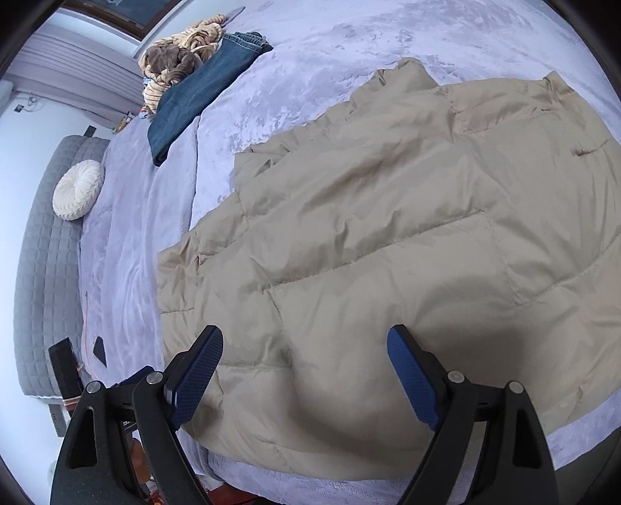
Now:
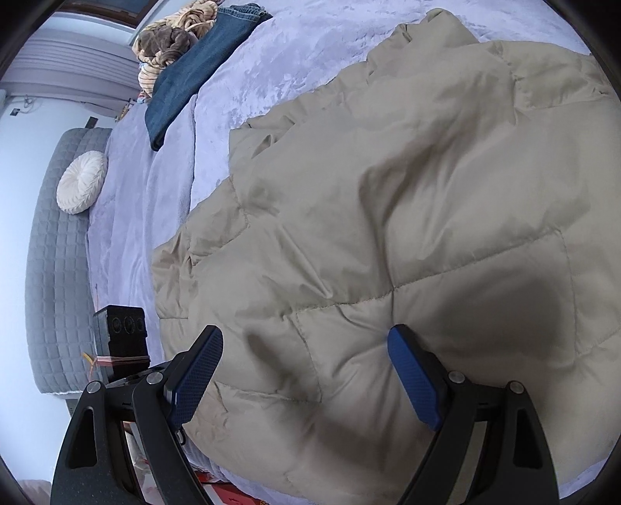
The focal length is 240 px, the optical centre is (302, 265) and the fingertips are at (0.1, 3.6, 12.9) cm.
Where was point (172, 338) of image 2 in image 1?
[174, 329]
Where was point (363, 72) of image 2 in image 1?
[344, 111]
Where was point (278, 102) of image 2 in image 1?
[275, 132]
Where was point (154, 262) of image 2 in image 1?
[160, 263]
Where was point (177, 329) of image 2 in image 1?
[180, 320]
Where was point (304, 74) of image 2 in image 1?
[298, 108]
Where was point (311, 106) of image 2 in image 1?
[302, 137]
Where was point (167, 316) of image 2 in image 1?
[171, 310]
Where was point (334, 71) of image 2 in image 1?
[323, 107]
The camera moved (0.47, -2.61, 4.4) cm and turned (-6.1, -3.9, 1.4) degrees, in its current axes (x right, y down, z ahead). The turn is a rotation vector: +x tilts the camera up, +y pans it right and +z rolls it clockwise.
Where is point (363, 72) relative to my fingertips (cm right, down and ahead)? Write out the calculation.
Match in image 1: (344, 111)
Lens distortion: too large to triangulate
Depth by eye ≈ 13.0 cm
Right of the camera ≈ 4.4 cm
Down from the camera ≈ -14.2 cm
From the fingertips = (right, down, depth) − fingertips = (4.4, -14.2, 13.0) − (0.1, 3.6, 12.9) = (4.3, -17.8, 0.1) cm
Would closing now pinch that exact spot? no
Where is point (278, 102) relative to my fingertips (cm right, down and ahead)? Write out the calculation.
Match in image 1: (275, 132)
Lens distortion: too large to triangulate
Depth by eye ≈ 23.4 cm
Right of the camera ≈ -2.9 cm
Down from the camera ≈ -19.1 cm
From the fingertips = (right, down, depth) − fingertips = (-2.9, -19.1, 23.4) − (0.1, 3.6, 12.9) = (-3.0, -22.7, 10.5) cm
Would closing now pinch that exact spot? no
